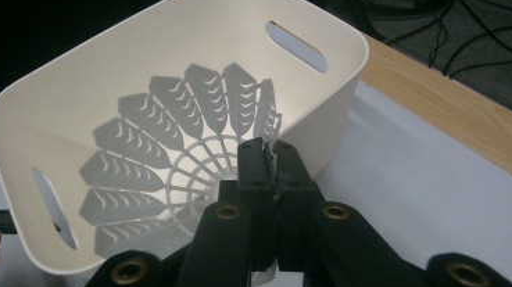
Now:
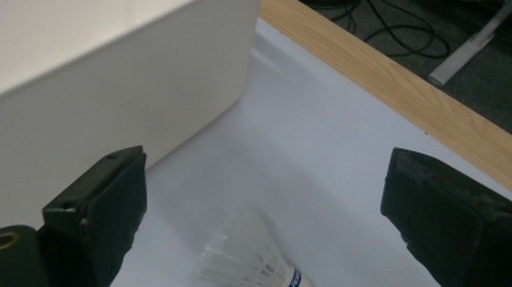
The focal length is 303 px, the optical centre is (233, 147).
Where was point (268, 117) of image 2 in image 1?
[359, 176]
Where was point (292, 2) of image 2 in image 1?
[378, 46]
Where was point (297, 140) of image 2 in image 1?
[390, 202]
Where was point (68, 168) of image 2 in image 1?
hidden
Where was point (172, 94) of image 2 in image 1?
hidden
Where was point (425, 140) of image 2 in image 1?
out of view
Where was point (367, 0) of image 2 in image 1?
[461, 3]
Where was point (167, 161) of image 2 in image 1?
hidden
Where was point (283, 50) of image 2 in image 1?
[372, 104]
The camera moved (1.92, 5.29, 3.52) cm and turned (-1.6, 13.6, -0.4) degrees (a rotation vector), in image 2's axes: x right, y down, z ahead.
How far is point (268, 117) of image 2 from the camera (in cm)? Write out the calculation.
Same point in image 1: (359, 176)
Lens distortion: small
With the camera's turn undone = (359, 176) rotated by (1.6, -13.6, 0.4) degrees = (281, 166)
Parallax in y = 166 - 117 = 49 px
Pixels from centre = 166 - 147 = 19 px
Depth = (focal length · move down - pixels from centre · move ahead) / parallax = (303 · 5.29 - 19 · 3.52) / 49 = (1602.87 - 66.88) / 49 = 1535.99 / 49 = 31.3 cm
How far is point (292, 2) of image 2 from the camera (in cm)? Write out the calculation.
Same point in image 1: (378, 46)
Lens distortion: small
With the camera's turn undone = (378, 46) rotated by (1.6, -13.6, 0.4) degrees = (299, 46)
Parallax in y = 46 - 2 = 44 px
Pixels from centre = 46 - 147 = -101 px
Depth = (focal length · move down - pixels from centre · move ahead) / parallax = (303 · 5.29 - (-101) · 3.52) / 44 = (1602.87 - (-355.52)) / 44 = 1958.39 / 44 = 44.5 cm
